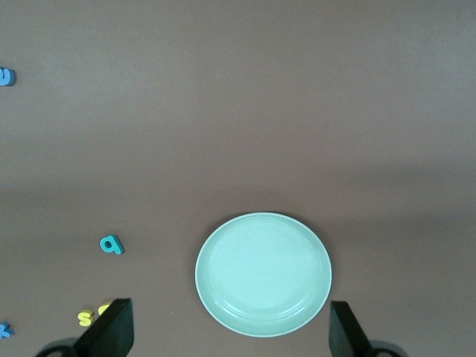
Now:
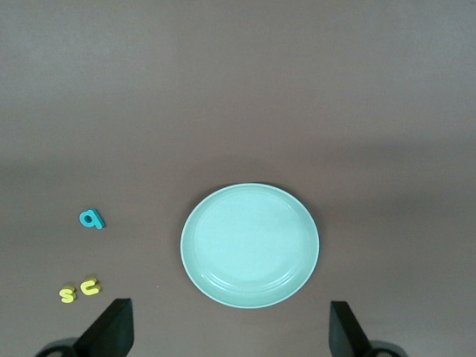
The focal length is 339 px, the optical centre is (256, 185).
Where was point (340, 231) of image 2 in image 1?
[353, 260]
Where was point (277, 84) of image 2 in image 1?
[290, 117]
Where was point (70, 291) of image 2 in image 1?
[88, 314]
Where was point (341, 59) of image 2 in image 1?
[352, 94]
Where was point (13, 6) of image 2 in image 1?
[51, 50]
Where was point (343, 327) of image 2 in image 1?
on the gripper
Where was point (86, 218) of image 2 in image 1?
[106, 243]
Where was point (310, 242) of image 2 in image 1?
[323, 271]
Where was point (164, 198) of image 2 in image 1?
[180, 226]
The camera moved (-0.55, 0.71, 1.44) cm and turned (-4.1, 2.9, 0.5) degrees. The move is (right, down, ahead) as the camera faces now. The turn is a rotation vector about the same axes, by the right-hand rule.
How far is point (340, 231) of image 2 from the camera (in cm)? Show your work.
Same point in image 1: (353, 260)
Lens distortion: small
Without the rotation = (353, 260) rotated by (4.1, -2.9, -0.5) degrees = (334, 233)
Shift in x = 334 - 340 = -6 px, too small to triangulate
Estimated depth ≈ 50.4 cm
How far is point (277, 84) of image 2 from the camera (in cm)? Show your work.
Same point in image 1: (290, 117)
Lens distortion: small
Without the rotation = (290, 117) rotated by (4.1, -2.9, -0.5) degrees = (272, 91)
Shift in y = 91 - 84 = 7 px, too small to triangulate
Estimated depth ≈ 44.0 cm
